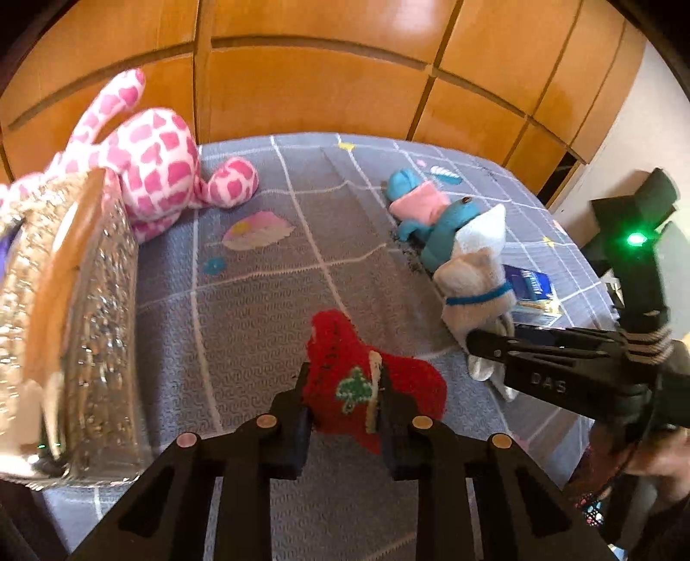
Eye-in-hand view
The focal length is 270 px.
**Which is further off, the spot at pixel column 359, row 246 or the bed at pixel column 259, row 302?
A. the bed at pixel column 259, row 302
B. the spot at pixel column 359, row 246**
B.

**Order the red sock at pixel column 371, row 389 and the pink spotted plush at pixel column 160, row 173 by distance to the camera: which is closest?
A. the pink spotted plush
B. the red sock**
B.

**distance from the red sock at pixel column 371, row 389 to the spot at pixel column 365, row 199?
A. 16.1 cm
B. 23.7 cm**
B.

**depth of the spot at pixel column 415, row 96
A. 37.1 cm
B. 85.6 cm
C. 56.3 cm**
A.

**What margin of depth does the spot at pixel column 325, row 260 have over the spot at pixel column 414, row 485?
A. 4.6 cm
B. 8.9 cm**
B.

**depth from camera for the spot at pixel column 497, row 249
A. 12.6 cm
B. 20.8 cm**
B.

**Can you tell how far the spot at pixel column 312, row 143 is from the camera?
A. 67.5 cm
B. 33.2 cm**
B.

